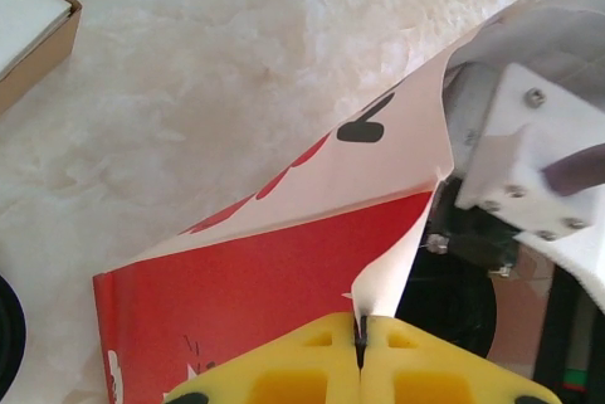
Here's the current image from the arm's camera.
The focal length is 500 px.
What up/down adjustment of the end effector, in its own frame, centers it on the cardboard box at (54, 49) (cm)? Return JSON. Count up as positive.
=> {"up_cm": 1.0}
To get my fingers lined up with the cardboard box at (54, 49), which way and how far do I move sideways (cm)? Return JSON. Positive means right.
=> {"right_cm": -16.7}
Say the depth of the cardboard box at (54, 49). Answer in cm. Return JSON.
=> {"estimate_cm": 26.6}
